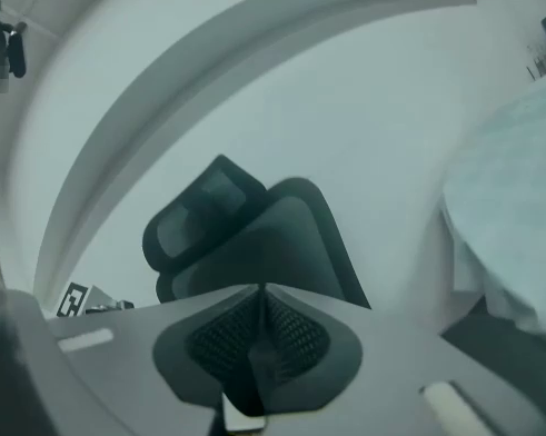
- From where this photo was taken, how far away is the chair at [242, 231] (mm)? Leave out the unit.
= 417
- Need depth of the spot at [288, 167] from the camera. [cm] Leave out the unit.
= 44.5
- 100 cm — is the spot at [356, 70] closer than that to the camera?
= Yes.
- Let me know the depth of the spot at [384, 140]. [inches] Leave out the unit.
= 16.5
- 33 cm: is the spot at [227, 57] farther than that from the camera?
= Yes.
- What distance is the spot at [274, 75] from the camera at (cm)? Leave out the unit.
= 44.5
